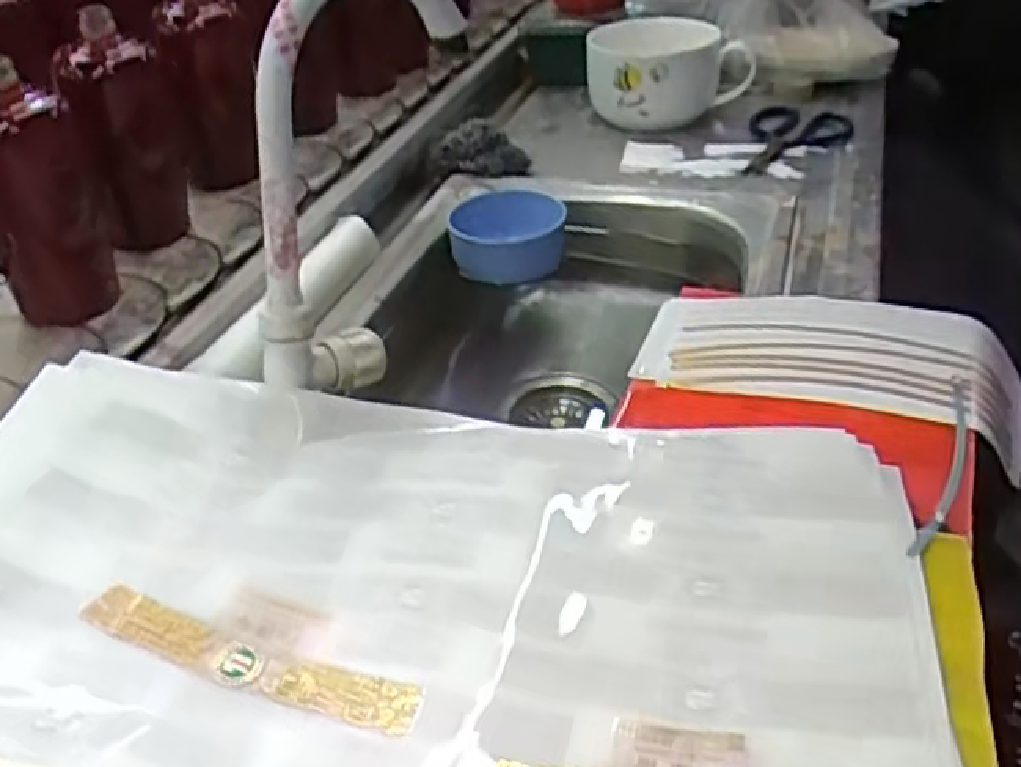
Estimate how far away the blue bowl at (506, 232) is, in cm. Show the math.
Edge pixels: (448, 235), (565, 235)
Real size across the view ≈ 11.0 cm
Apparent size = 565 - 448 = 117 px
Focal length ≈ 960 px
Distance from the camera = focal length * real size / apparent size = 960 * 11.0 / 117 = 90.3 cm
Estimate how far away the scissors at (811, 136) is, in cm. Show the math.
Edge pixels: (742, 170), (854, 130)
Real size across the view ≈ 13.0 cm
Apparent size = sqrt((854 - 742)^2 + (170 - 130)^2) = 119 px
Distance from the camera = focal length * real size / apparent size = 960 * 13.0 / 119 = 104.9 cm
